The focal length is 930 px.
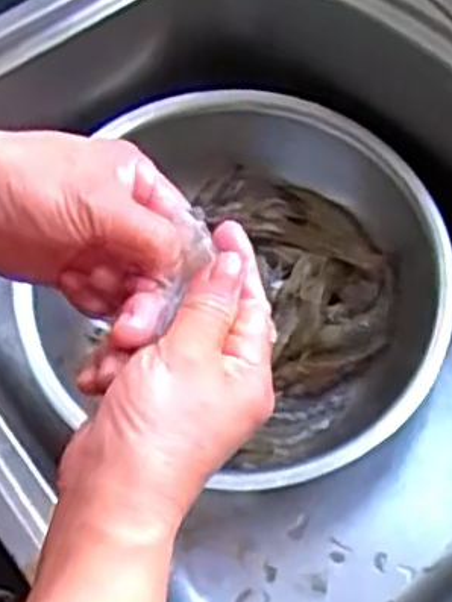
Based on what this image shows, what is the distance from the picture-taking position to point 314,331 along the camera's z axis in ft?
2.435

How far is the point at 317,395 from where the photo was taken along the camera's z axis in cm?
72.6

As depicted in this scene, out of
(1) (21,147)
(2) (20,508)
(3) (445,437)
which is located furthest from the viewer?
(3) (445,437)

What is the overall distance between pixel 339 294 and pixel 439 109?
173 millimetres

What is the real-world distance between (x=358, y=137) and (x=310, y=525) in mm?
306

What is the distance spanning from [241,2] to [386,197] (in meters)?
0.194

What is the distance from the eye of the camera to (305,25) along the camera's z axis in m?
0.705

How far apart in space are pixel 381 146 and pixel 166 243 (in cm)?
38.1

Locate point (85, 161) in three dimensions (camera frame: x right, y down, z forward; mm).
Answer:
(-61, -61, 413)

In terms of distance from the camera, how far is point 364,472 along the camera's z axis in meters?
0.723

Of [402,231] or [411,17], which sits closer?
[411,17]

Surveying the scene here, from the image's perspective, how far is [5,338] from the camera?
762mm

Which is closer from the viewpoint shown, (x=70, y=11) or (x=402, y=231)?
(x=70, y=11)

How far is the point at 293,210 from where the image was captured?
0.797 metres

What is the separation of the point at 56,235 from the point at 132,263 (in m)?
0.034

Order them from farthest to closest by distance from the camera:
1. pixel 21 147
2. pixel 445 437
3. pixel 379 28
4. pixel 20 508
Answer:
pixel 445 437
pixel 379 28
pixel 20 508
pixel 21 147

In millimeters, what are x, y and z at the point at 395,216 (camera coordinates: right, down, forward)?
(143, -72, 778)

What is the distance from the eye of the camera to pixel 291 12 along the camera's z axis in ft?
2.307

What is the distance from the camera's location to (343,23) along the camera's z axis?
682mm

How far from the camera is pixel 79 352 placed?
0.730 metres

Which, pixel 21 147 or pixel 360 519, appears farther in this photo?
pixel 360 519

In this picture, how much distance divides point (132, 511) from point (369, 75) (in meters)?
0.465

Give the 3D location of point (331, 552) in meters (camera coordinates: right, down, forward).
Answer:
(0.077, 0.184, 0.682)
